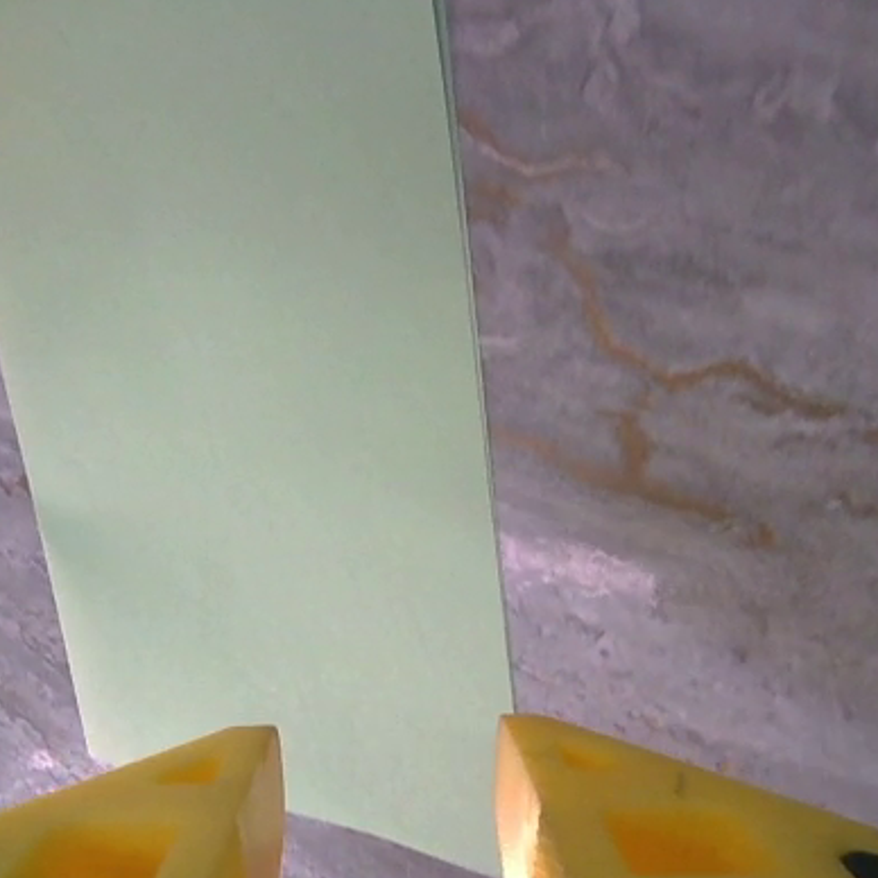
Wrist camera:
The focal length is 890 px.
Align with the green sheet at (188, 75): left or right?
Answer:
Left.
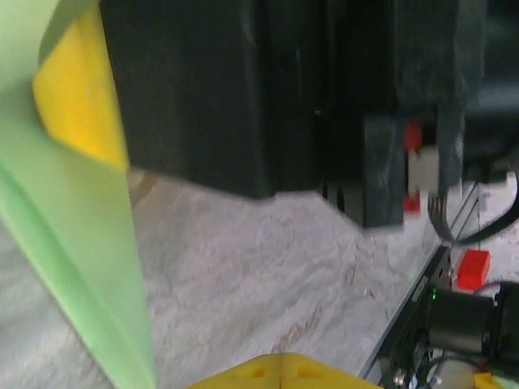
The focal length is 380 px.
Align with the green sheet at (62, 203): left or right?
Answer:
Left.
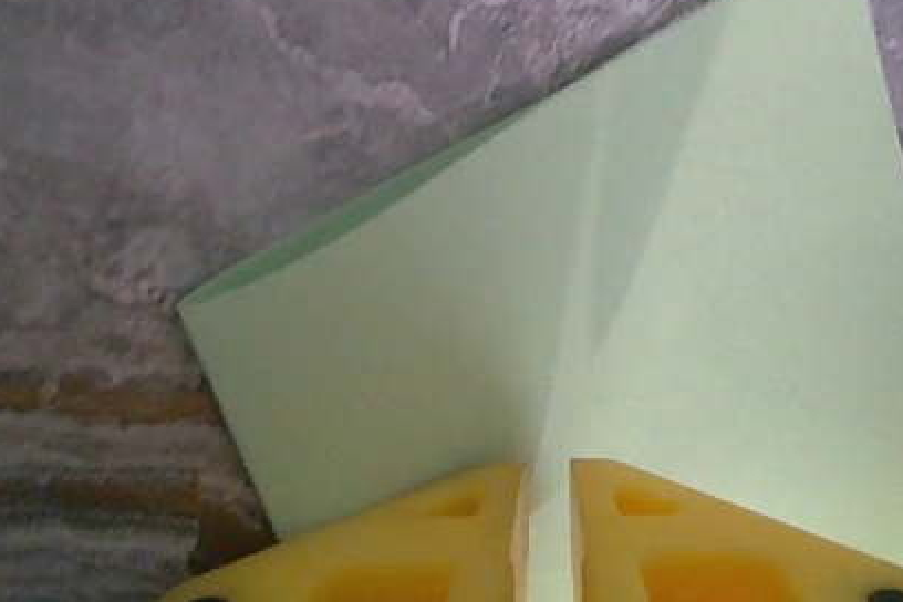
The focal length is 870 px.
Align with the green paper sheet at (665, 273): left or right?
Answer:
Right.
